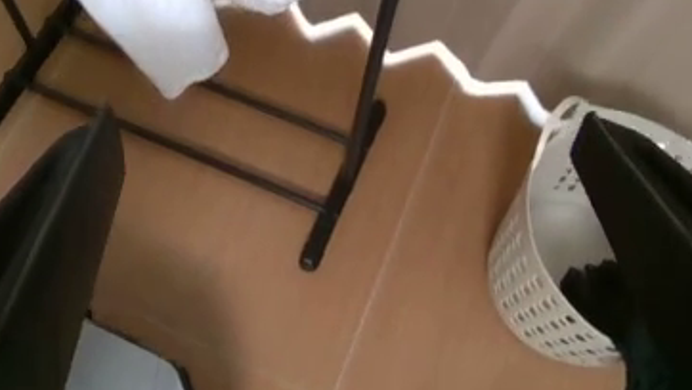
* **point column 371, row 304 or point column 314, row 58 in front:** Point column 371, row 304.
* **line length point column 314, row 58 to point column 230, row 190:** 0.36 m.
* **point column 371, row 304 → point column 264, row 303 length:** 0.20 m.
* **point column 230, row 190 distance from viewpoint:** 1.21 m.
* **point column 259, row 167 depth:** 1.23 m.
